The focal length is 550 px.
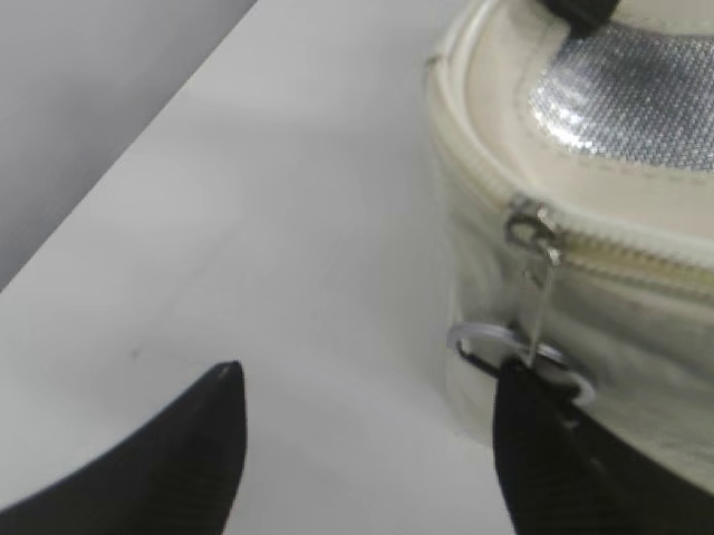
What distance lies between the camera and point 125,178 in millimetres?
256

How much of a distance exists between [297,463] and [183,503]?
0.107 m

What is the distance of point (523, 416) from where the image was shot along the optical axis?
100 mm

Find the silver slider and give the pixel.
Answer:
(530, 230)

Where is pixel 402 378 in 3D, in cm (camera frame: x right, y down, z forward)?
(1.5, 4.5, 19.6)

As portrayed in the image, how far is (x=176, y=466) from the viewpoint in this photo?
0.081 meters

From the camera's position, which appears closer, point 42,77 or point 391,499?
point 391,499

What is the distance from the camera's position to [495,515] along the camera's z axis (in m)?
0.174

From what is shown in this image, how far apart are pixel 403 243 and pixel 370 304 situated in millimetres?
30

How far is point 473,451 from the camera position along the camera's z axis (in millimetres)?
183

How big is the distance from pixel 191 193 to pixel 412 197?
99 millimetres

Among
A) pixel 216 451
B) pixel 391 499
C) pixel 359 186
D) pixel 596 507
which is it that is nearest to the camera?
pixel 596 507

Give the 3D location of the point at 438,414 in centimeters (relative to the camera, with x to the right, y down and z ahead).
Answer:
(2.7, 5.6, 18.9)

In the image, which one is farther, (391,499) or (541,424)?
(391,499)

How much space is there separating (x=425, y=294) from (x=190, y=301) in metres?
0.094

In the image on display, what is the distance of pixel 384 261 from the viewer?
0.719 feet

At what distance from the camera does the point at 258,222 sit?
236 mm

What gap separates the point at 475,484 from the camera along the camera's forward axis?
0.178m
